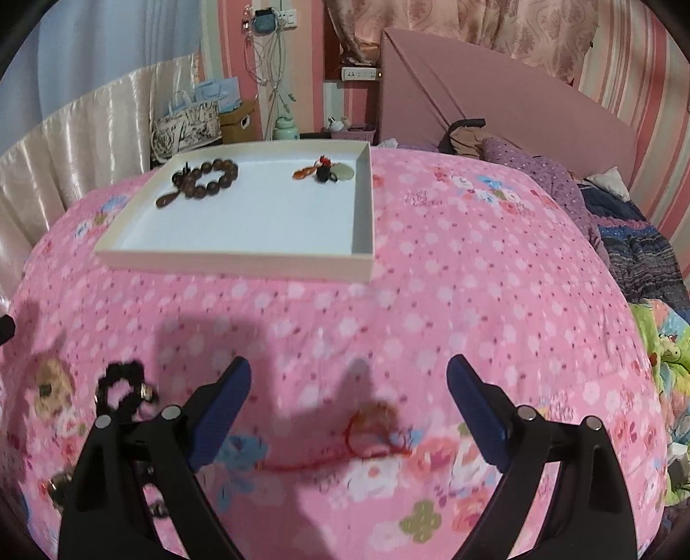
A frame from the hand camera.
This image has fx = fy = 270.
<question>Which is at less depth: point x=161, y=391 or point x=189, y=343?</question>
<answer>Point x=161, y=391, I think.</answer>
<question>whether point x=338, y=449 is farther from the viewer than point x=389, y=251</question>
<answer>no</answer>
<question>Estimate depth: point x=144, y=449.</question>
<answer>Roughly 5.0cm from the viewpoint.</answer>
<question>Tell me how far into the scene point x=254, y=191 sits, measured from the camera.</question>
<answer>32.9cm or so.</answer>
